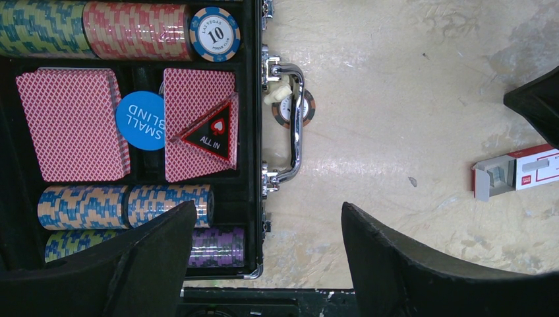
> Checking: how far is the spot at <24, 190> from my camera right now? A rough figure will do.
23 cm or so.
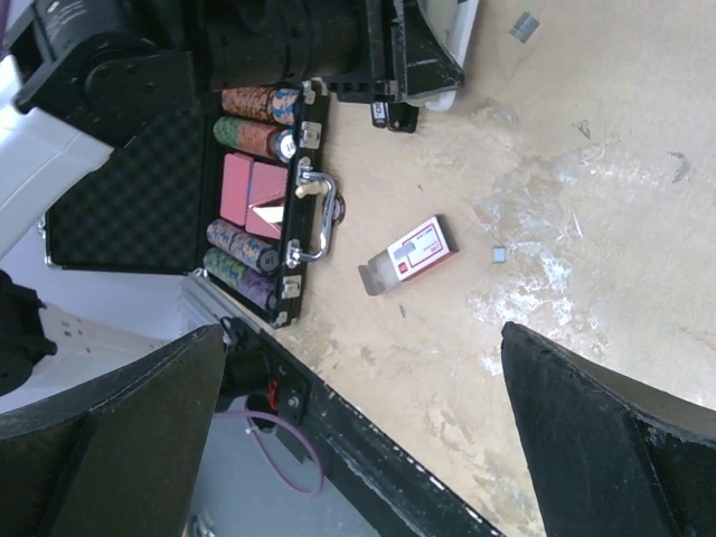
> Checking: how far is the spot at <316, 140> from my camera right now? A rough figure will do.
54 cm or so.
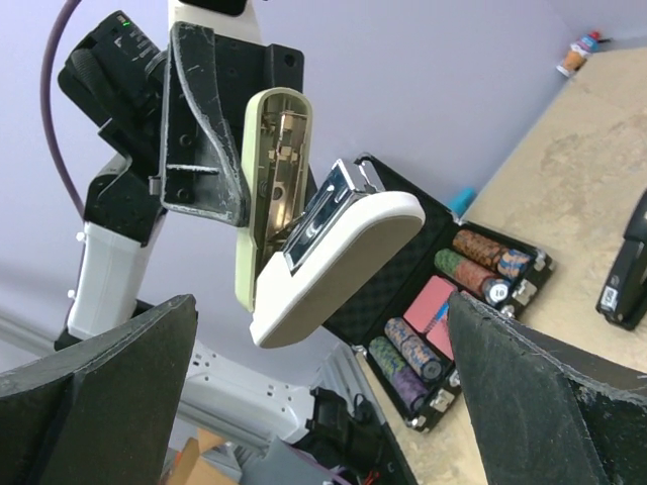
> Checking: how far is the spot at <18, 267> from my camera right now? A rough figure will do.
75 cm or so.
